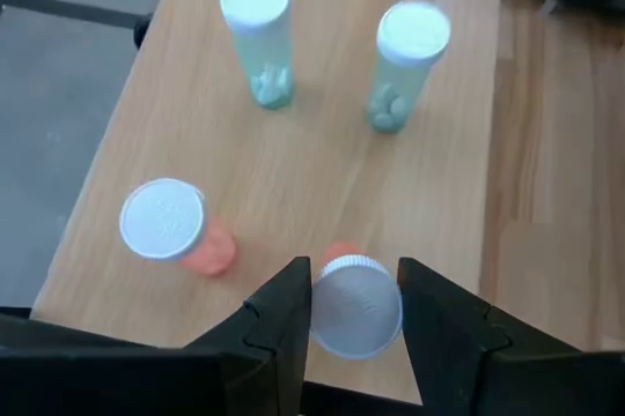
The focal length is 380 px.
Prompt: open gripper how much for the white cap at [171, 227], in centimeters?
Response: Roughly 2.6 cm

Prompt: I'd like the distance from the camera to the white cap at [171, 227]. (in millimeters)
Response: Roughly 113 mm

